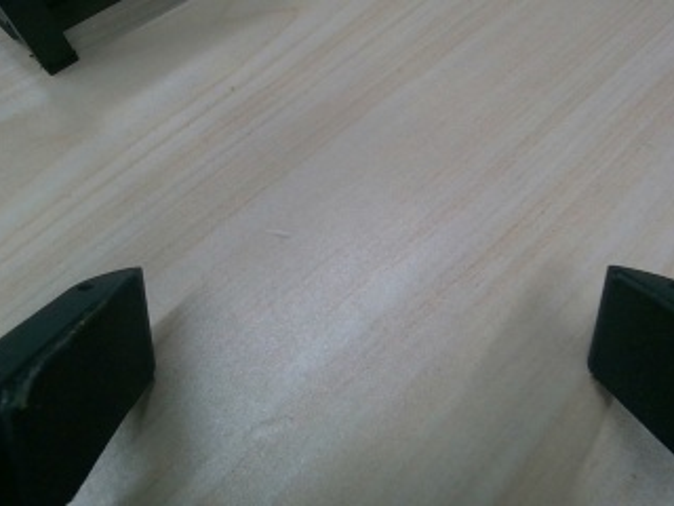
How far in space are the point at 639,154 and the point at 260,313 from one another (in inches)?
5.36

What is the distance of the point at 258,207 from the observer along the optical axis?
0.143 metres

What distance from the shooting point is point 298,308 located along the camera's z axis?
13.0 cm

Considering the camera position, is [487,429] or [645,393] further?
[487,429]

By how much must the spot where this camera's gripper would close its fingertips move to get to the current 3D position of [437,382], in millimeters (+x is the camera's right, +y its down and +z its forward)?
(20, 26, 7)

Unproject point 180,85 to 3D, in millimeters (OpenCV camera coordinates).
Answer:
(-59, -63, 170)

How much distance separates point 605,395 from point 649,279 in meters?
0.050

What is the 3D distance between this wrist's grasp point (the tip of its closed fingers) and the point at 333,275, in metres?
0.022

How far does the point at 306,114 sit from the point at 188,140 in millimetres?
42

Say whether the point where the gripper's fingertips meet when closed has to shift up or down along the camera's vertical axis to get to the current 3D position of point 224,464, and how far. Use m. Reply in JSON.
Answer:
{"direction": "down", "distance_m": 0.045}

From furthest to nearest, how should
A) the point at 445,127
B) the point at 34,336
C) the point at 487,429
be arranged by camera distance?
the point at 445,127 > the point at 487,429 > the point at 34,336

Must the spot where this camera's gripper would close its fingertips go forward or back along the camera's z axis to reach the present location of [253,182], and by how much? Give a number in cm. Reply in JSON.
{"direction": "forward", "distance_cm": 3.4}

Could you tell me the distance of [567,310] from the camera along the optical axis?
5.12 inches

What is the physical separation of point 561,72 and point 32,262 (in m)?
0.196

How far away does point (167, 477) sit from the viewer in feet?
0.342

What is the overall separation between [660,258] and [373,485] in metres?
0.107

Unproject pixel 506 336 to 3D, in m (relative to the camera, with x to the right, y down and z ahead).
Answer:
(0.046, 0.023, 0.127)

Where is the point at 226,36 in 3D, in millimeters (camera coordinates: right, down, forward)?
(-45, -87, 183)

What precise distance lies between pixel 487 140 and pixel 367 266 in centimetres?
6.3

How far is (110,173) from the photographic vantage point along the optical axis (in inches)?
6.04

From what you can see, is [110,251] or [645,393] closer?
[645,393]

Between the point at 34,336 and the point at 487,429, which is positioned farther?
the point at 487,429

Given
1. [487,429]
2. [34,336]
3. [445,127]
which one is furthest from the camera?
[445,127]

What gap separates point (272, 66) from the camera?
6.81 inches

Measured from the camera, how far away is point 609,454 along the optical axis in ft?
0.371

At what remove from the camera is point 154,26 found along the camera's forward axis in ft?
0.618

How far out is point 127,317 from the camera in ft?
0.273
